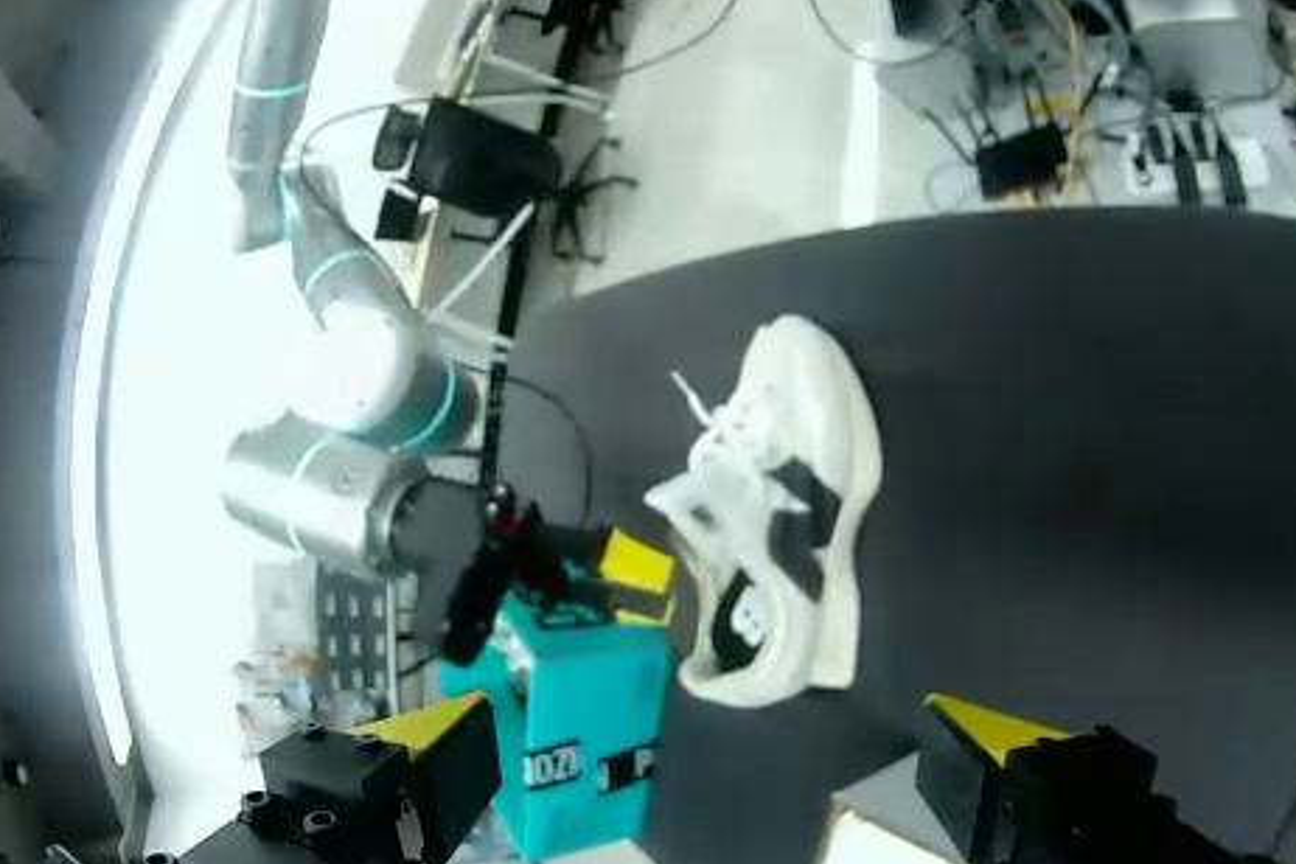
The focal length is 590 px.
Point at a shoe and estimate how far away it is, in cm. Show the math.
Pixel: (775, 492)
Edges: (734, 706), (786, 319)
Span in the image = √((786 − 734)² + (706 − 319)²) = 390 px
True span ≈ 27.9 cm
Distance from the camera = focal length × true span ÷ span in the image = 590 × 27.9 ÷ 390 = 42.2 cm
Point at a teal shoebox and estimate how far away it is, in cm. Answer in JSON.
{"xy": [576, 688], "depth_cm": 54.4}
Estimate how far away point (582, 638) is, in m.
0.575
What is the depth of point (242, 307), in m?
2.234
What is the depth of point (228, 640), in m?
2.382
